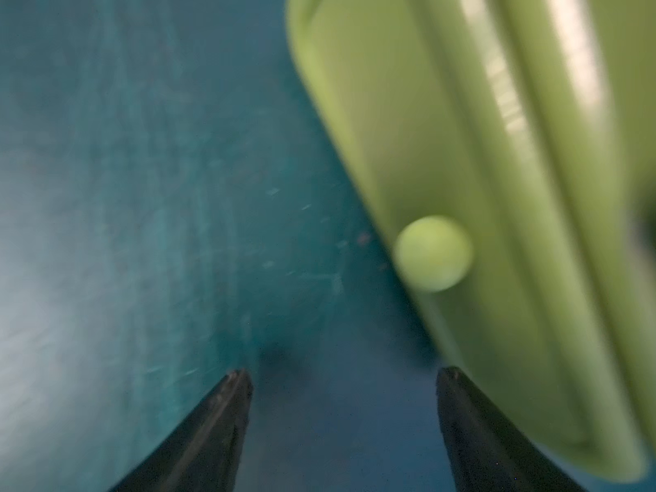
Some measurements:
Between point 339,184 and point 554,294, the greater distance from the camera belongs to point 339,184.
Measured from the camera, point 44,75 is 87 millimeters away.
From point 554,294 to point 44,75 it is 163 millimeters.
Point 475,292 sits 98 millimeters from the camera.
